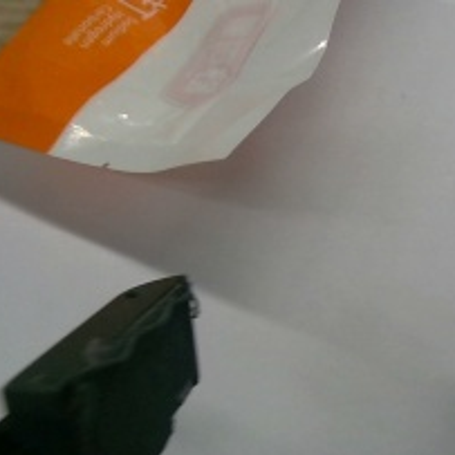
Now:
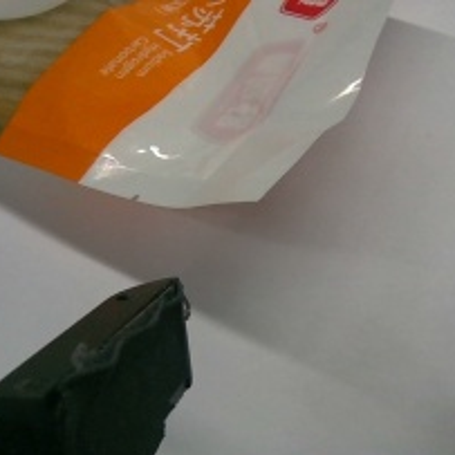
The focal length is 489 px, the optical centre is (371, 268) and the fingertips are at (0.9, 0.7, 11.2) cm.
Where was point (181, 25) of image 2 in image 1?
out of view
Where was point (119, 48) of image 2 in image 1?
[83, 17]
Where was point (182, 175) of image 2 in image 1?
[151, 141]
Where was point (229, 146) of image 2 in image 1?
[198, 110]
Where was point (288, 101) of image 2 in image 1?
[255, 63]
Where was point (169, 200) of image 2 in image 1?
[138, 166]
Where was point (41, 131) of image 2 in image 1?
[6, 104]
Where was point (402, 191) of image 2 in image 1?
[377, 153]
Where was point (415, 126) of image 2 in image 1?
[389, 88]
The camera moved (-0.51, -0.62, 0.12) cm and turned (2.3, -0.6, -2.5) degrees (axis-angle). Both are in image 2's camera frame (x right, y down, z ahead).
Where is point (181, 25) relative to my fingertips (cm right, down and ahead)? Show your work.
Same point in image 1: out of view, so can't triangulate
Depth by eye ≈ 16.9 cm
Right of the camera = (x - centre x) · depth / focal length = (181 - 371) · 16.9 / 489 = -6.6 cm
Down from the camera = (y - centre y) · depth / focal length = (25 - 268) · 16.9 / 489 = -8.4 cm
From the fingertips = (right, down, depth) - fingertips = (-6.6, -8.4, 16.9) - (0.9, 0.7, 11.2) = (-7.5, -9.1, 5.7) cm
Is that point where the fingertips would close? no
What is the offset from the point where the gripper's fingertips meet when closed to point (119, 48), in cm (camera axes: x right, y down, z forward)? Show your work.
Same point in image 1: (83, 17)
Lens distortion: small
With the camera's turn undone = (83, 17) rotated by (-2.3, 0.6, 2.5) degrees = (106, 31)
Shift in y = 31 - 48 = -17 px
Pixels from centre = 31 - 268 = -237 px
Depth = (focal length · move down - pixels from centre · move ahead) / shift = (489 · (-0.62) - (-237) · 0.12) / (-17) = (-303.18 - (-28.44)) / (-17) = -274.74 / (-17) = 16.2 cm
Right of the camera = (x - centre x) · depth / focal length = (119 - 371) · 16.2 / 489 = -8.3 cm
Down from the camera = (y - centre y) · depth / focal length = (48 - 268) · 16.2 / 489 = -7.3 cm
From the fingertips = (right, down, depth) - fingertips = (-8.3, -7.3, 16.2) - (0.9, 0.7, 11.2) = (-9.2, -8.0, 5.0) cm
Is that point where the fingertips would close? no
